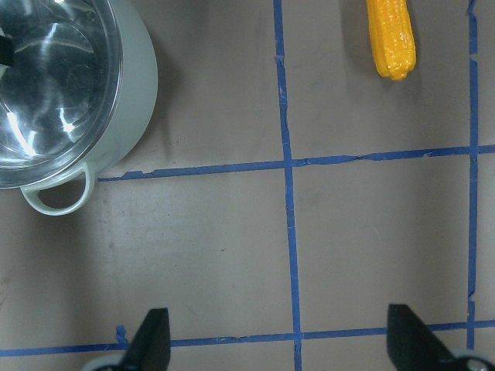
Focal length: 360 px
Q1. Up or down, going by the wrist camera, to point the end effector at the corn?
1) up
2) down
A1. 1) up

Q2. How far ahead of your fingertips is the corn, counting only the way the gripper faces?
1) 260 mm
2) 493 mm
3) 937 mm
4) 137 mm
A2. 1) 260 mm

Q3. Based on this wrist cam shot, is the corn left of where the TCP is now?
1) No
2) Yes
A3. 1) No

